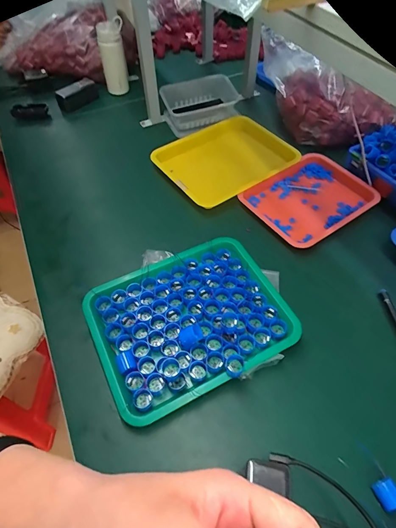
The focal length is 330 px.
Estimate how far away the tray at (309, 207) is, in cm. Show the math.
Edge pixels: (237, 197), (380, 199)
True size ~ 33.9 cm
Apparent size = sqrt((380 - 237)**2 + (199 - 197)**2) = 143 px
Distance from the camera = focal length * true size / apparent size = 330 * 33.9 / 143 = 78.2 cm
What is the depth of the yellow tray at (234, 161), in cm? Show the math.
Edge pixels: (150, 158), (301, 155)
True size ~ 39.6 cm
Apparent size = sqrt((301 - 150)**2 + (158 - 155)**2) = 151 px
Distance from the camera = focal length * true size / apparent size = 330 * 39.6 / 151 = 86.5 cm
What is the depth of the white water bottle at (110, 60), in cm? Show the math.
Edge pixels: (108, 20), (117, 95)
True size ~ 24.7 cm
Apparent size = sqrt((117 - 108)**2 + (95 - 20)**2) = 76 px
Distance from the camera = focal length * true size / apparent size = 330 * 24.7 / 76 = 107.2 cm
